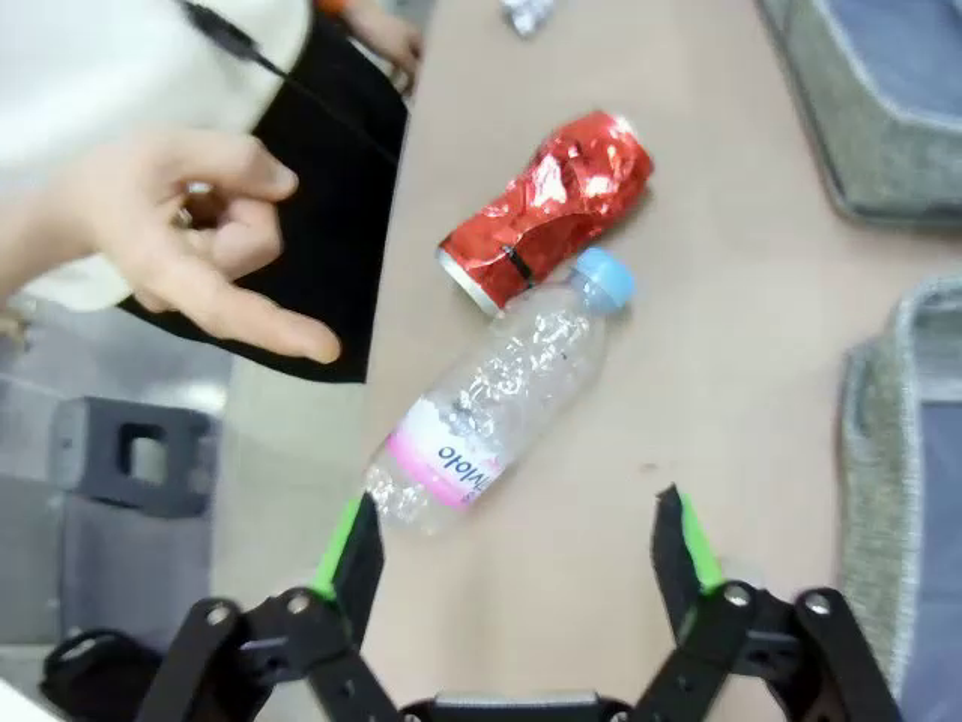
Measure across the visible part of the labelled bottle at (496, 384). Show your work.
Actual span ~ 5.3 cm
Endpoints: (466, 356), (543, 429)
Span in pixels = sqrt((543 - 466)**2 + (429 - 356)**2) = 106 px
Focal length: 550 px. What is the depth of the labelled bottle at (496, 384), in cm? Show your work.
Distance from the camera = focal length * actual span / span in pixels = 550 * 5.3 / 106 = 27.5 cm
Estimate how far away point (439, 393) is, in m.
0.26
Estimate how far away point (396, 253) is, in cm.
34.9
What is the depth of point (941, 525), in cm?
19.2
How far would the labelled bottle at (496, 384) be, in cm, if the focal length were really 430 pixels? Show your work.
Distance from the camera = focal length * actual span / span in pixels = 430 * 5.3 / 106 = 21.5 cm
